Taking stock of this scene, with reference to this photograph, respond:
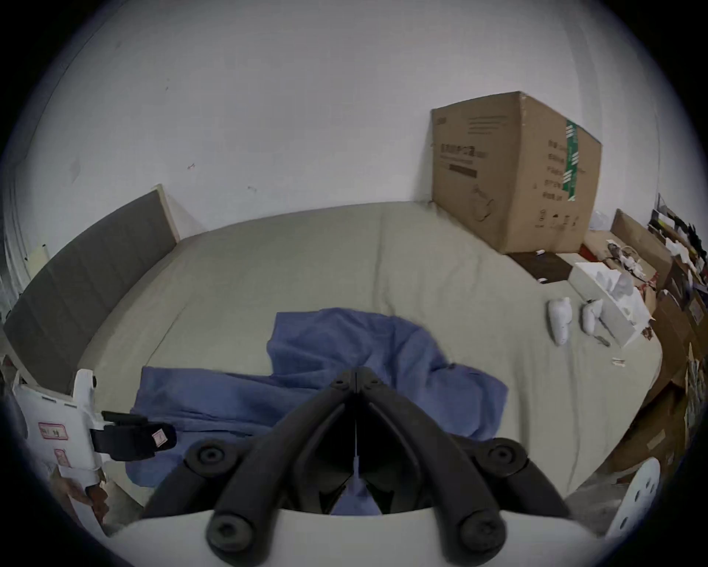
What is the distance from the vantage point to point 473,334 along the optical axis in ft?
1.05

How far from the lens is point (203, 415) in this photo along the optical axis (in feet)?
0.70

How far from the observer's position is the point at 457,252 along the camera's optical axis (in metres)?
0.55

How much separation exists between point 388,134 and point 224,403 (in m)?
1.12

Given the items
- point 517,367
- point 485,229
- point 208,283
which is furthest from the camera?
point 485,229

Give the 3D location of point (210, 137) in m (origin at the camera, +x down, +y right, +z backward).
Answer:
(-0.733, -0.719, -0.712)

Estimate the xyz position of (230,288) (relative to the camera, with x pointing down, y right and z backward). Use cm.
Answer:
(1.3, -32.3, -49.0)

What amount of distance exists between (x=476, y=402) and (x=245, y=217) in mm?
1183

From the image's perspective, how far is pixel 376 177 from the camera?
948 mm

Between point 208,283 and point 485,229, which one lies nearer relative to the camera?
point 208,283

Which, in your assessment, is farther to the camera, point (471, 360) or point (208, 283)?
point (208, 283)

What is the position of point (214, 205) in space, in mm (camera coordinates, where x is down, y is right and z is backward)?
(-425, -757, -922)

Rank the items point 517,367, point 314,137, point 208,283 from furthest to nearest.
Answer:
point 314,137 → point 208,283 → point 517,367

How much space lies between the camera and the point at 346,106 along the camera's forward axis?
2.417ft

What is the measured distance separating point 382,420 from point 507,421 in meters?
0.27

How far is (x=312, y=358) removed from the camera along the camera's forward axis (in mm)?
296

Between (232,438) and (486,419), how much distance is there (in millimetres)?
322

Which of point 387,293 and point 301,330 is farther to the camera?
point 387,293

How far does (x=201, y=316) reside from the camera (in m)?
0.41

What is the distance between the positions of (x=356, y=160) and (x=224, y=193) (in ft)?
2.29

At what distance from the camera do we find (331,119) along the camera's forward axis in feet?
2.53

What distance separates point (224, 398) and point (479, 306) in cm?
47.3

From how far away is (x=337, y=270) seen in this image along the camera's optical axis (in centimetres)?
51.2
